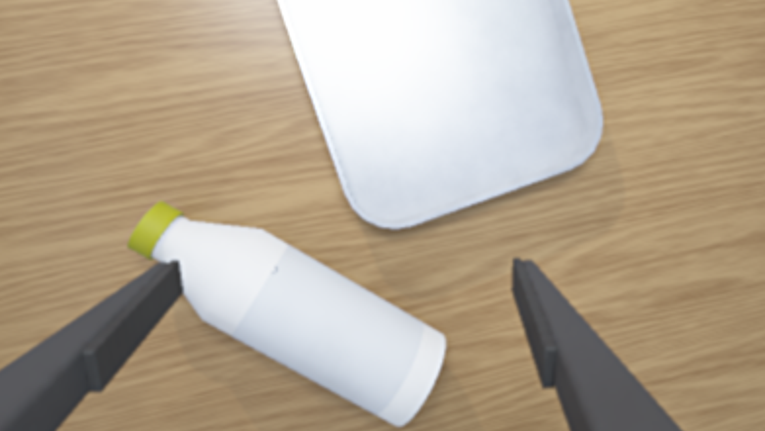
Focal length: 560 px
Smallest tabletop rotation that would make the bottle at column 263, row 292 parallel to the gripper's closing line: 32 degrees
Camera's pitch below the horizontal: 83 degrees
